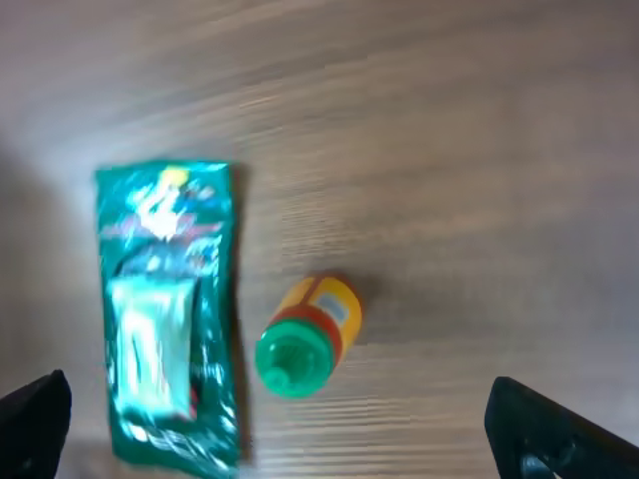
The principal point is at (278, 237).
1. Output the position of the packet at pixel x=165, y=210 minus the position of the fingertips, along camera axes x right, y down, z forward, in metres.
(-0.098, -0.059, 0.284)
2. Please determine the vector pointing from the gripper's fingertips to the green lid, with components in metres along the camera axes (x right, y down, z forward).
(0.007, 0.020, 0.125)
